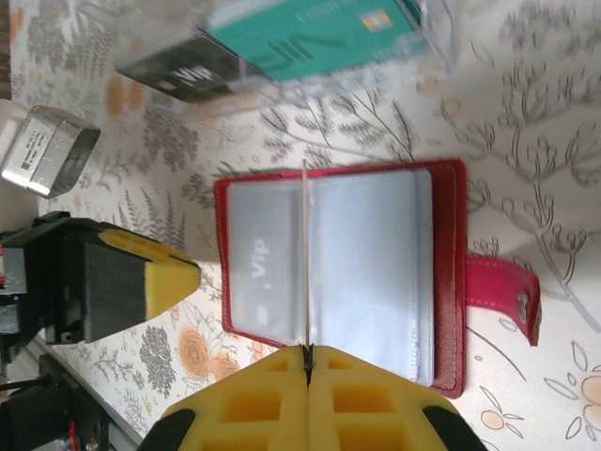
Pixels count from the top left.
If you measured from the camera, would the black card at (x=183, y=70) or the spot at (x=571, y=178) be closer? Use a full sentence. Between the spot at (x=571, y=178) and the black card at (x=183, y=70), the nearer to the camera turns out to be the spot at (x=571, y=178).
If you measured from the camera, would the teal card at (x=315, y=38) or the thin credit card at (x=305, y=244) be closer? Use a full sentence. Between the thin credit card at (x=305, y=244) and the teal card at (x=315, y=38), the nearer to the camera turns out to be the teal card.
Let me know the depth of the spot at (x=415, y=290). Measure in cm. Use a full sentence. In this image, the depth of the spot at (x=415, y=290) is roughly 16.5 cm.
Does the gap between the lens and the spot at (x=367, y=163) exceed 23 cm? No.
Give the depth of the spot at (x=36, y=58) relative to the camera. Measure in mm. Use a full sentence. From the lens, the spot at (x=36, y=58) is about 485 mm away.
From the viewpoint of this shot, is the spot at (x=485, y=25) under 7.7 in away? Yes.
